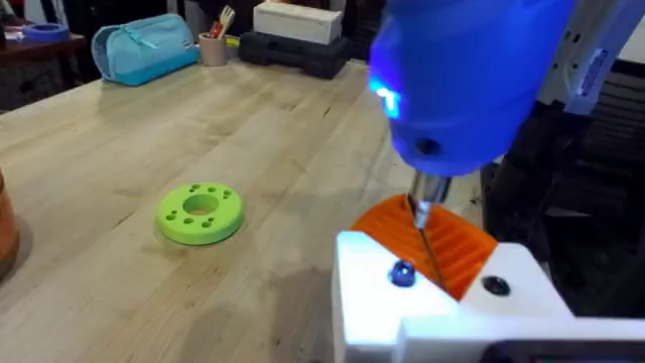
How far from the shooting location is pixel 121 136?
537mm

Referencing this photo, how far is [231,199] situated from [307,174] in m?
0.129

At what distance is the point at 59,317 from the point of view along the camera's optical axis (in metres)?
0.300

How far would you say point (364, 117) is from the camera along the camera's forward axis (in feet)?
2.276

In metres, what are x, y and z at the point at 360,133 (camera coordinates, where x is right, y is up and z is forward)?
(0.071, 0.089, 0.636)

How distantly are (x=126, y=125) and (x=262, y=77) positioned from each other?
0.331m

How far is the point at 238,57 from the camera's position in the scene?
35.14 inches

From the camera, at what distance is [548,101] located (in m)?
0.414

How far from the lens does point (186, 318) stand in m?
0.311

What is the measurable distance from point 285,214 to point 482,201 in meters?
0.270

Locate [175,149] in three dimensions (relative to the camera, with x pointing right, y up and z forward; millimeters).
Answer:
(-206, 51, 526)

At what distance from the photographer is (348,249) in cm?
12.9

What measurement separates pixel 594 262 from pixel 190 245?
5.002ft

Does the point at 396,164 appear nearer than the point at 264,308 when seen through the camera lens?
No

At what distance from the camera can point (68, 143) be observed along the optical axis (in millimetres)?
506

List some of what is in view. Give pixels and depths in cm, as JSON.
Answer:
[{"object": "round light-green disc", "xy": [200, 212], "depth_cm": 41.4}]

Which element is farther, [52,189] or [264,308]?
[52,189]

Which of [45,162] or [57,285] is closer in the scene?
[57,285]
